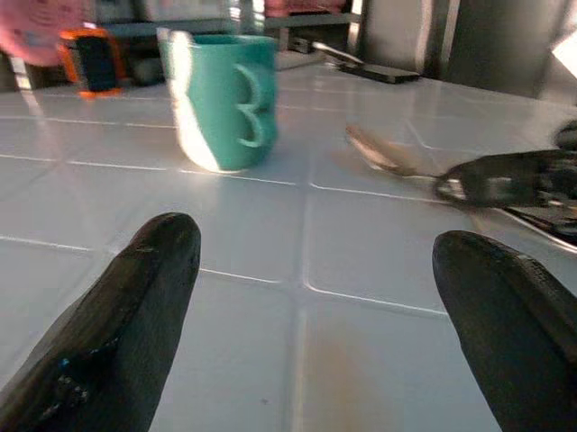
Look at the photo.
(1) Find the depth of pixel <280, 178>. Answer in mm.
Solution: Approximately 275mm.
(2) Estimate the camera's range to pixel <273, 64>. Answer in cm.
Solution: It's about 25.4cm away.
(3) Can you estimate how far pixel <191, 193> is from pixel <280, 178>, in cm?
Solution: I'd say 6.5cm.
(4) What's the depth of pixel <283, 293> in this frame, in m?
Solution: The camera is 0.173m from pixel <283, 293>.
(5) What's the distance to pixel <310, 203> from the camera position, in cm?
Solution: Pixel <310, 203> sits about 24.5cm away.
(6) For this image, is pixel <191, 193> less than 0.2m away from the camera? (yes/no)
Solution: No.
